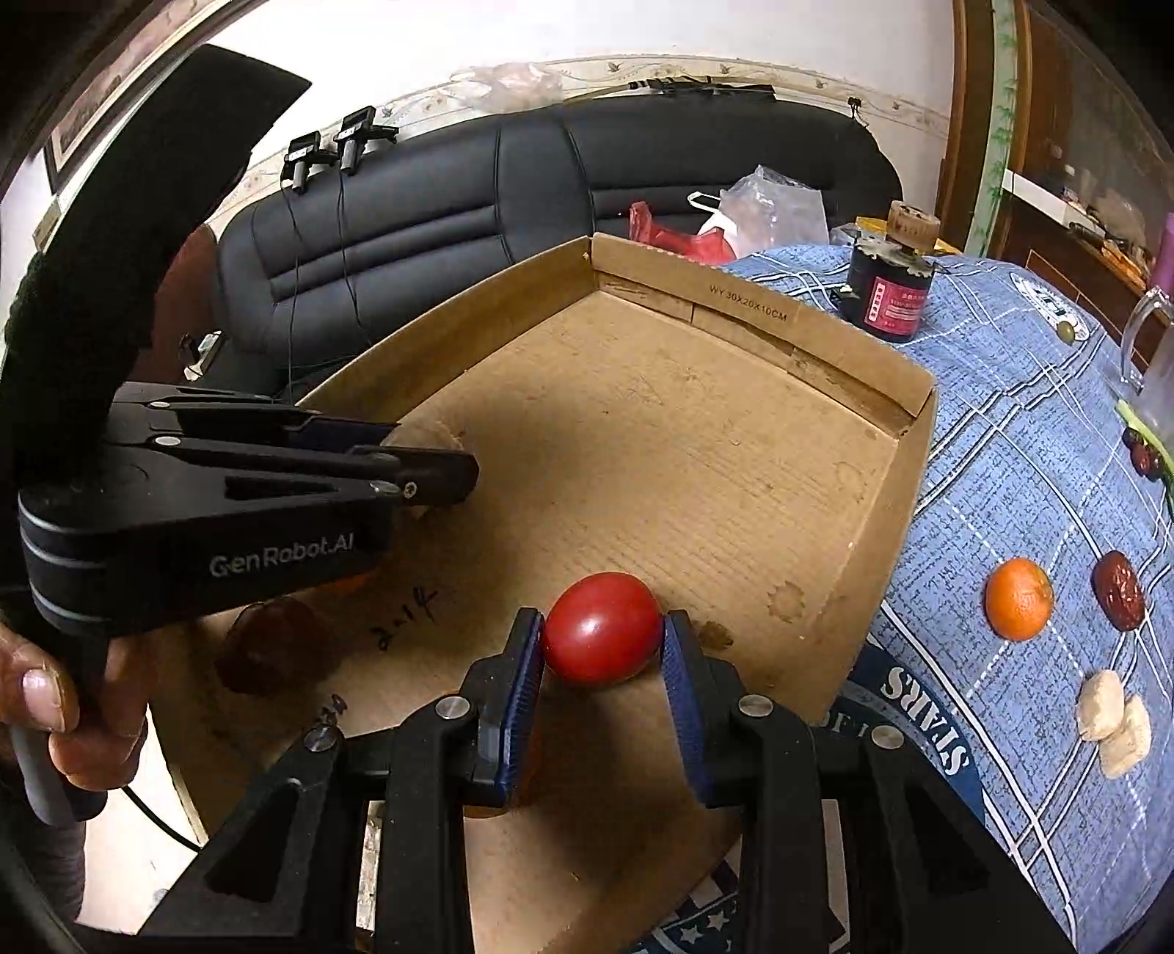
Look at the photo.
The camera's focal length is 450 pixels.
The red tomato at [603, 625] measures 3 cm across.
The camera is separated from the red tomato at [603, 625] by 11 cm.
